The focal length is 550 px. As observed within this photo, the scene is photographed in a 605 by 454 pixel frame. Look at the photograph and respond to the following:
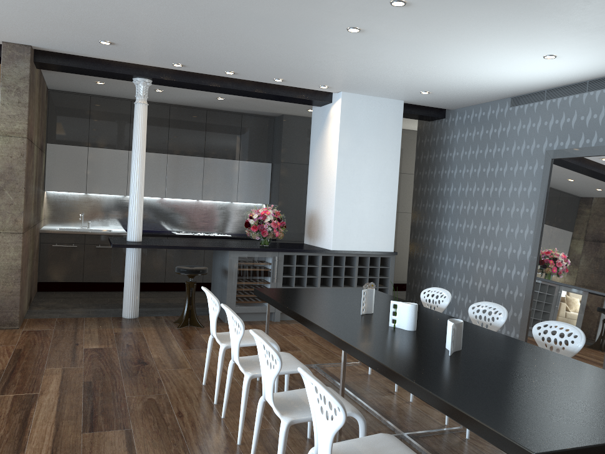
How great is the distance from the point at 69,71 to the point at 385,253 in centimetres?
455

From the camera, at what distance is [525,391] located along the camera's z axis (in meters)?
2.53

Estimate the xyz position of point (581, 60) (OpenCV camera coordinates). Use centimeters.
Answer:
(256, -153, 503)

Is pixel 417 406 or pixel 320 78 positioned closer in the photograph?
pixel 417 406

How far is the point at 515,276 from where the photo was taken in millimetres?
6611

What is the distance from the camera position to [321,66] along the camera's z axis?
19.3 feet

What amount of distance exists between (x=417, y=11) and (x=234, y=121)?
18.5ft

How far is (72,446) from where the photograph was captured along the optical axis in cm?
331

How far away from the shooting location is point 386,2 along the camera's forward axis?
155 inches

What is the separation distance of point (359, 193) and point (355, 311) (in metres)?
3.29

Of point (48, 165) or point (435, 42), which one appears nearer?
point (435, 42)

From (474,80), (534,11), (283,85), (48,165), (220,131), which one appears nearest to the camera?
(534,11)

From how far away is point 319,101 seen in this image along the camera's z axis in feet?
24.2

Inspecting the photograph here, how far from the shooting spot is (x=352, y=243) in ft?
24.0

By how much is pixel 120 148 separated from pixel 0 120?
3.00 meters

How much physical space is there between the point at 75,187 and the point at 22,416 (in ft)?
17.8

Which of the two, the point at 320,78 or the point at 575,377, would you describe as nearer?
the point at 575,377

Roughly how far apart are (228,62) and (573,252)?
13.6 ft

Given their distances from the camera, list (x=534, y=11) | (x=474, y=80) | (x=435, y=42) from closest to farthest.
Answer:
(x=534, y=11) < (x=435, y=42) < (x=474, y=80)

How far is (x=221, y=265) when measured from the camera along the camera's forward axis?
7110 millimetres

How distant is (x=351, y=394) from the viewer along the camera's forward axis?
4.43 metres

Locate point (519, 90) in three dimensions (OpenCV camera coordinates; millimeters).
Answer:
(2539, -1593, 6417)

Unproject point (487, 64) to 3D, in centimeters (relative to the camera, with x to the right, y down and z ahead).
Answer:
(181, -159, 539)
